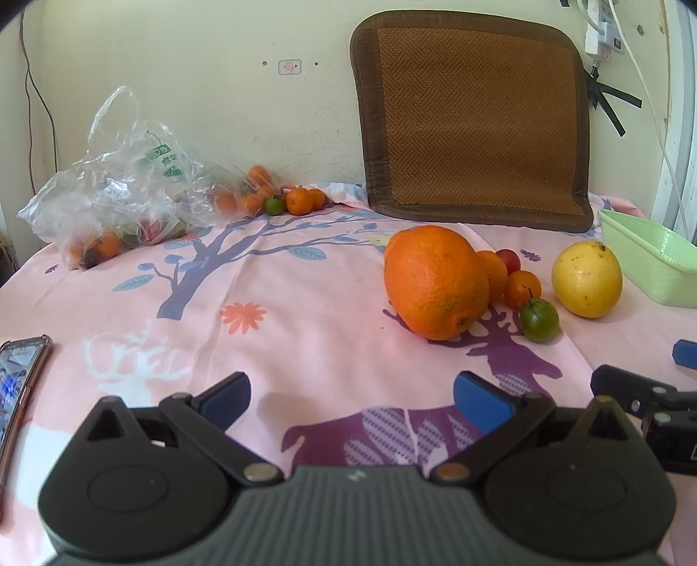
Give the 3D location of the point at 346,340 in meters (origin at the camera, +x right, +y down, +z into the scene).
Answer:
(-0.006, 0.025, 0.200)

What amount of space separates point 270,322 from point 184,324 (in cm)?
6.5

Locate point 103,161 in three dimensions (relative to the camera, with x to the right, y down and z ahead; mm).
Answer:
(-336, -185, 304)

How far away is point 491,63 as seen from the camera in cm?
35.5

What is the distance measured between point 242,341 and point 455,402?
132 mm

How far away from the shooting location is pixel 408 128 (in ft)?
1.397

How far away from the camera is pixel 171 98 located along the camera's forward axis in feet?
1.275

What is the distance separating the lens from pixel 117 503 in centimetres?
3.9

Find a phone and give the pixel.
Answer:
(19,383)

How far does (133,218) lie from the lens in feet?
1.066

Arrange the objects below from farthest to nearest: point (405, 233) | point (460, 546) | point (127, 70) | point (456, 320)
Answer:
point (127, 70), point (405, 233), point (456, 320), point (460, 546)

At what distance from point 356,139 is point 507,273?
1.073 feet

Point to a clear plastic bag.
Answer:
[117,191]

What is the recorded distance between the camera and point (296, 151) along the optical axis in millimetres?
458

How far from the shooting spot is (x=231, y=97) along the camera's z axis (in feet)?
1.320

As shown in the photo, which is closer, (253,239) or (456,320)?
(456,320)

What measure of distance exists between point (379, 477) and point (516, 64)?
1.779ft

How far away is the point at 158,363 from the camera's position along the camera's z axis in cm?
17.5

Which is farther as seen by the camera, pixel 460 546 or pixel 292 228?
pixel 292 228
